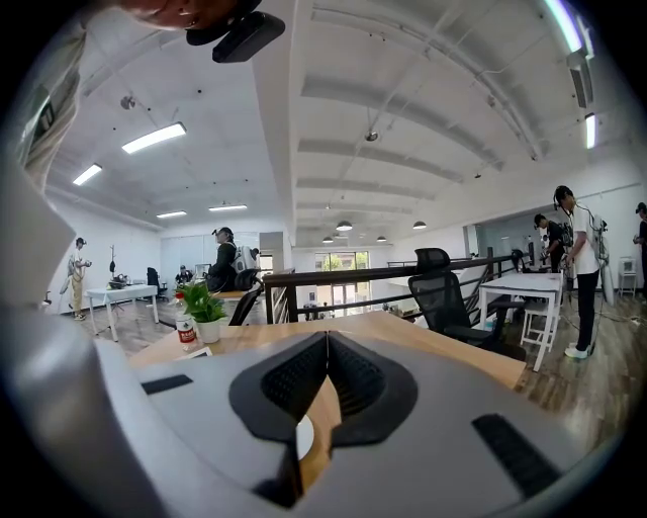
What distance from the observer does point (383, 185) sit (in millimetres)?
4666

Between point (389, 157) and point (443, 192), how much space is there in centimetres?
317.9

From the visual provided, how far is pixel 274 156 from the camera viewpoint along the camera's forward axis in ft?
4.221

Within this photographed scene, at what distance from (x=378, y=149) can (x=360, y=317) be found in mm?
3764

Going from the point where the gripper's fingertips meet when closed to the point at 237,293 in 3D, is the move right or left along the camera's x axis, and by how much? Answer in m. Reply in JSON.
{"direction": "left", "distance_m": 0.992}

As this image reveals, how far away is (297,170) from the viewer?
148.60 inches

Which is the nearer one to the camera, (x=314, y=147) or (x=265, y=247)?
(x=314, y=147)

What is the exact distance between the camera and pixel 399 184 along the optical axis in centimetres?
454.8

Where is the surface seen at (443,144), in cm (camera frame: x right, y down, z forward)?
(272.5, -261.8, 250.2)

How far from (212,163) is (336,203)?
4020 mm

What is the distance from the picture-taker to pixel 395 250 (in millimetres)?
6648

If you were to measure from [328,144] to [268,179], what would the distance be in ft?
6.713

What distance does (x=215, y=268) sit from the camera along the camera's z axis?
5.677 feet

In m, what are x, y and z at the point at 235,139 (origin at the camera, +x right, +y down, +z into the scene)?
(-1.824, -2.415, 2.381)

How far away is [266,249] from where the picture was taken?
17.351 feet

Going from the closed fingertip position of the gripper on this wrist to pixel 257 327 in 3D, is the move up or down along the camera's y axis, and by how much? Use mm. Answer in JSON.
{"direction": "down", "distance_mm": 294}

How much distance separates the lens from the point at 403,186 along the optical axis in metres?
4.663

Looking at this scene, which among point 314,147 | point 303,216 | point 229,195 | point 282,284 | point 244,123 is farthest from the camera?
point 303,216

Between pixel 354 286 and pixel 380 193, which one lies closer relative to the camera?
pixel 380 193

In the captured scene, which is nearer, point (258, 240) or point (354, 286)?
point (258, 240)

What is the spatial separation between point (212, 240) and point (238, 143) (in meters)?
3.684

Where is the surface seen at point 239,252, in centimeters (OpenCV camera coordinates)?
(-113.1, -7.2, 186.4)

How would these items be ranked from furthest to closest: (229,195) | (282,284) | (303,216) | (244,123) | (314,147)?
(303,216), (229,195), (314,147), (244,123), (282,284)

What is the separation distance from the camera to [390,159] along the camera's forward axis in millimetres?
3267

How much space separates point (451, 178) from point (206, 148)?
6.670 m

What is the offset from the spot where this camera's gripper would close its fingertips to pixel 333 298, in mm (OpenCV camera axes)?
(352, 1663, 6143)

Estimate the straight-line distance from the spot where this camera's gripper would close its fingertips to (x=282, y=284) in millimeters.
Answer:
846
